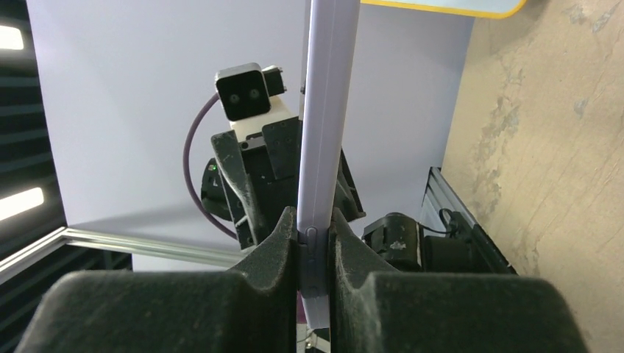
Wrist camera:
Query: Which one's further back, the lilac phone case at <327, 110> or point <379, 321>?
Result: the lilac phone case at <327, 110>
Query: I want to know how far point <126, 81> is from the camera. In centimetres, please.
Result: approximately 69.8 centimetres
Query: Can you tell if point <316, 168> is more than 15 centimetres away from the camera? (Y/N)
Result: N
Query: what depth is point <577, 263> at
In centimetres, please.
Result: approximately 26.1 centimetres
